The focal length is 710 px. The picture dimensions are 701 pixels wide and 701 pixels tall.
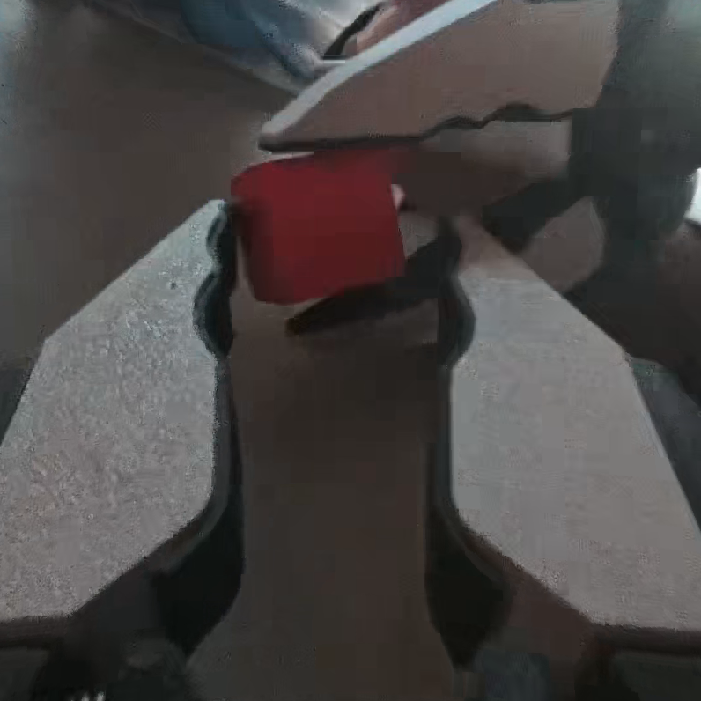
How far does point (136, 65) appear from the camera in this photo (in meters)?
0.338

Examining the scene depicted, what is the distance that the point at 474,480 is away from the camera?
0.258 feet

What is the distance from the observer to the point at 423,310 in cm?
14.0

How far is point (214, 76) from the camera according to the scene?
0.372 metres

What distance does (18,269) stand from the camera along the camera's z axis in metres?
0.220
